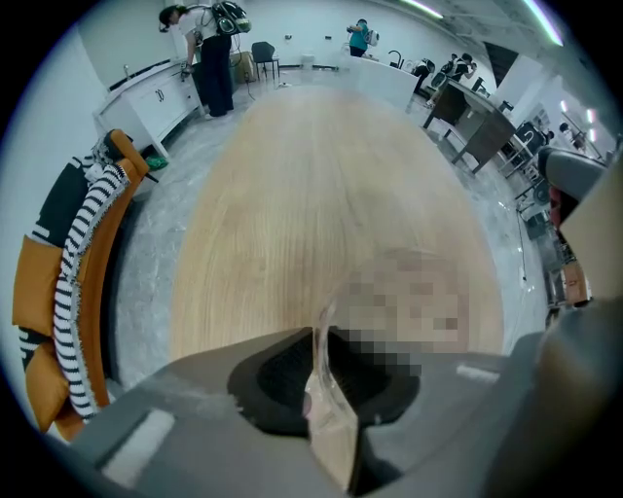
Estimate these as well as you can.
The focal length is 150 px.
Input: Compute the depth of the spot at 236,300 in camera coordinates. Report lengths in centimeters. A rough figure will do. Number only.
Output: 13
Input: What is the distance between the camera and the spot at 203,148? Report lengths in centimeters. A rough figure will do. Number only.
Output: 87
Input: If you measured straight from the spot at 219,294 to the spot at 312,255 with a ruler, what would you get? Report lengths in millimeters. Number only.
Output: 101
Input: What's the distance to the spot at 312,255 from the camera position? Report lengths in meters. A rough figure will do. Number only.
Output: 0.15
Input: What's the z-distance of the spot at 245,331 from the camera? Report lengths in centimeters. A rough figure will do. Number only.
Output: 12
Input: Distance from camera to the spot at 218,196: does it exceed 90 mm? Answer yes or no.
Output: yes
